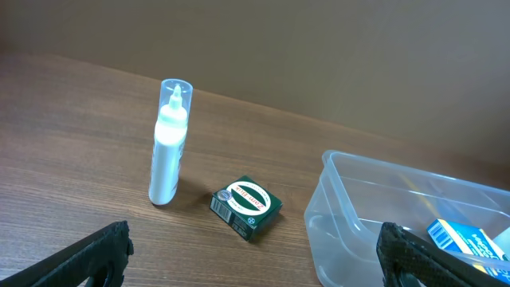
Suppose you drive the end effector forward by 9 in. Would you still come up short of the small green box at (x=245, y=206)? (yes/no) no
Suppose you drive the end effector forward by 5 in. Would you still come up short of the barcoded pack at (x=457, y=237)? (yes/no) yes
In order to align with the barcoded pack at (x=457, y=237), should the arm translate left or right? right
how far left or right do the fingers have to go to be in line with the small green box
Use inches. left by 0.5 in
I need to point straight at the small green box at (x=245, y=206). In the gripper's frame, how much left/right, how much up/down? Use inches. left by 0.5 in; down by 4.8 in
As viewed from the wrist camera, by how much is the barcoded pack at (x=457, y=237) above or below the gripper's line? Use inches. down by 7.5 in
